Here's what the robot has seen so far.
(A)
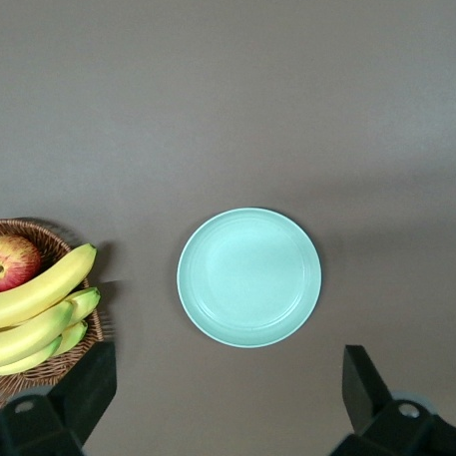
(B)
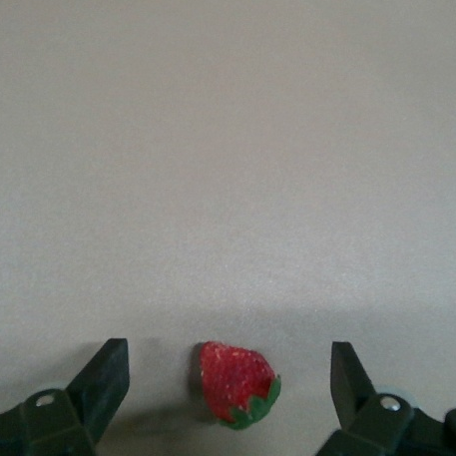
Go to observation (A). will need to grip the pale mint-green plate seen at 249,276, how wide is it about 20.3 centimeters
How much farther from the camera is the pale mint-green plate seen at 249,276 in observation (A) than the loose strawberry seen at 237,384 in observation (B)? 40.1 centimeters
